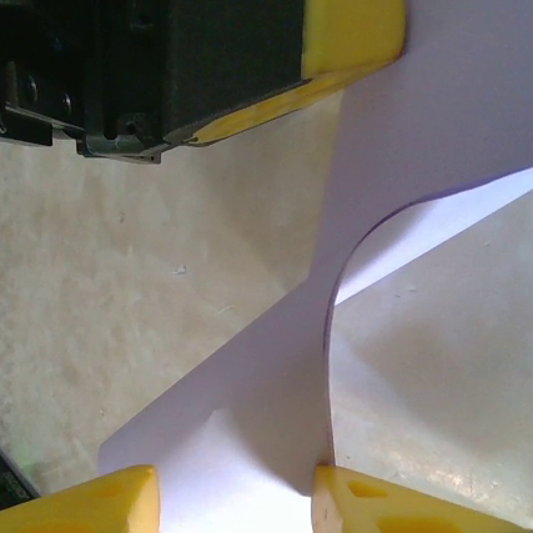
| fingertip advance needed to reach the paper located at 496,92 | 2.4in |
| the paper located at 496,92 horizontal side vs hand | Right |
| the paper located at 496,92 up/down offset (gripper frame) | 2.7in up |
